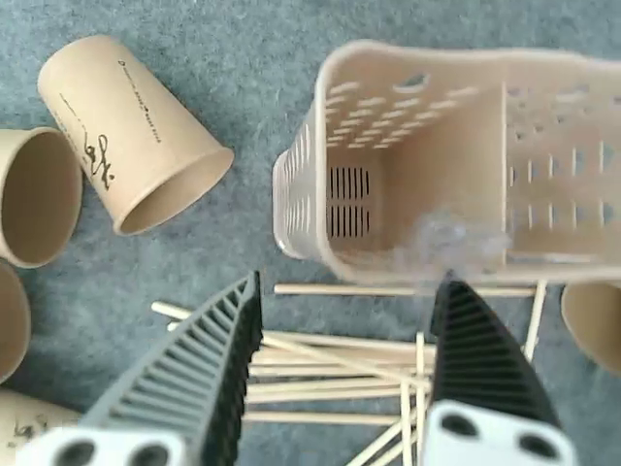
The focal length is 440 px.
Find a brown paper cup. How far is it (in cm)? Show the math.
Pixel: (149, 159)
Edge pixels: (76, 154), (176, 100)
Span in the image = √((176 - 76)² + (154 - 100)²) = 114 px
True span ≈ 5.5 cm
Distance from the camera = focal length × true span / span in the image = 440 × 5.5 / 114 = 21.2 cm
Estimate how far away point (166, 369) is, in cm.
9.3
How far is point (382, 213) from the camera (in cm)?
27.6
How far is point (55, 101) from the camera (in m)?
0.218
